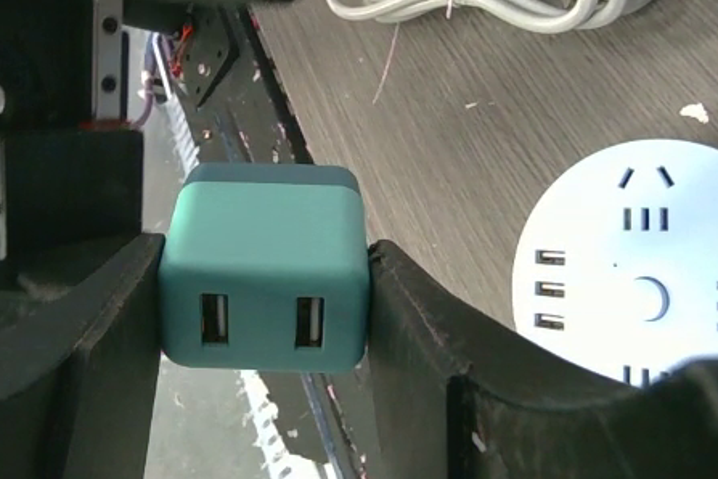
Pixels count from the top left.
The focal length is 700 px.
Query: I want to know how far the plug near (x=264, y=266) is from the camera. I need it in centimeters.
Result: 12.6 cm
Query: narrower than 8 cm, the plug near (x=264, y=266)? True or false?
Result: true
